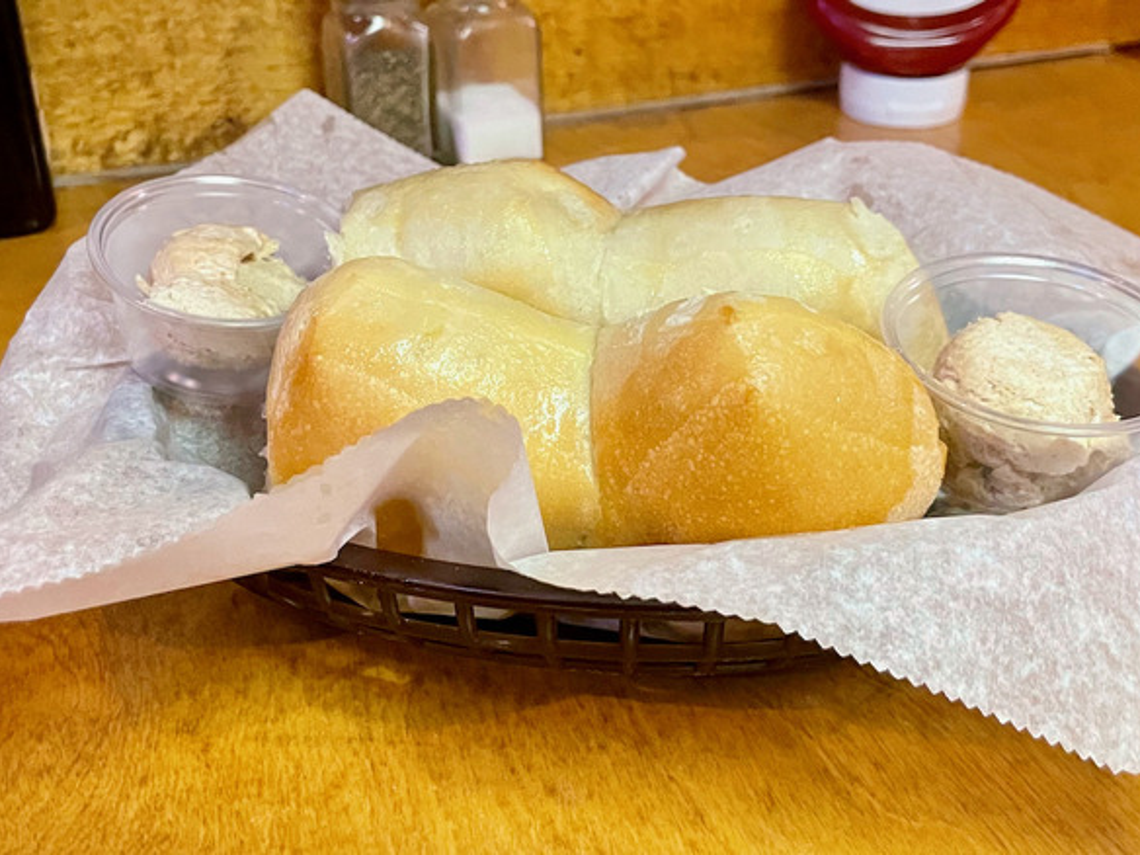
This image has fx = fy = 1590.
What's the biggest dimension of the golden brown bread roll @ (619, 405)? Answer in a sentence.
Taking its longest dimension, the golden brown bread roll @ (619, 405) measures about 0.140 m.
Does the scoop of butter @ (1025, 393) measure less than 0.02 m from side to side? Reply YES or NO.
NO.
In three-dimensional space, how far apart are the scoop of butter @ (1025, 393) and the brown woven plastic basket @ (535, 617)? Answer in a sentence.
A string stretched from the scoop of butter @ (1025, 393) to the brown woven plastic basket @ (535, 617) would measure 0.122 m.
